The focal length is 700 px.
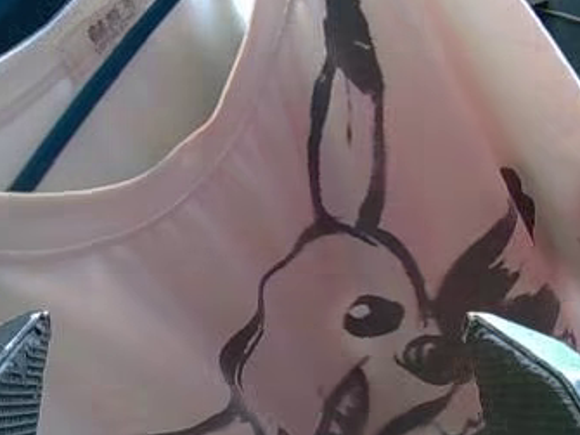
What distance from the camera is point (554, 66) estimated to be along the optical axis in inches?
13.04

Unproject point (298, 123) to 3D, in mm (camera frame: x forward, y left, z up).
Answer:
(298, -3, 40)

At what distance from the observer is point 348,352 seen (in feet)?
1.219

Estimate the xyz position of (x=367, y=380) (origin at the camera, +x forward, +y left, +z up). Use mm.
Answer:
(384, -43, -90)

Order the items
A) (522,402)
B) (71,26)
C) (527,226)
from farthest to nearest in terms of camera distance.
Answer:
(527,226), (71,26), (522,402)

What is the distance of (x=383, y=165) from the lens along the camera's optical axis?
0.328m

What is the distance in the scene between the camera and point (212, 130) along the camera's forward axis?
26.4 centimetres

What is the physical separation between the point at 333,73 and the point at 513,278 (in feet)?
0.523

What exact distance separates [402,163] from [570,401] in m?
0.250

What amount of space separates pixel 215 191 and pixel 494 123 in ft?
0.492

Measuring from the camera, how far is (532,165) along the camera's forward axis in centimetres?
35.6

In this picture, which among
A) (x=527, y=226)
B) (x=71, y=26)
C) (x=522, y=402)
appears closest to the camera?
(x=522, y=402)

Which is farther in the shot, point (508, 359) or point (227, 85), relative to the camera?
point (227, 85)

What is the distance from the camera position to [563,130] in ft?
1.129

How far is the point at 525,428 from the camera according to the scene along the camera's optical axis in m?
0.096

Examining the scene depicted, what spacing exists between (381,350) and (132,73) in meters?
0.207

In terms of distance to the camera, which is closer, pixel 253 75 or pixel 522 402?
pixel 522 402

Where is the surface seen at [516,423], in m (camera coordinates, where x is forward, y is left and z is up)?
(0.099, -0.031, -0.029)

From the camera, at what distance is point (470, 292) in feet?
1.233

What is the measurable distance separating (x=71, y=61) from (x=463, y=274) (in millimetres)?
231

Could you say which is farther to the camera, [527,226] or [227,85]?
[527,226]

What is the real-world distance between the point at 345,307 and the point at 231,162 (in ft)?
0.383

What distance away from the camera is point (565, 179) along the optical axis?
0.356 meters
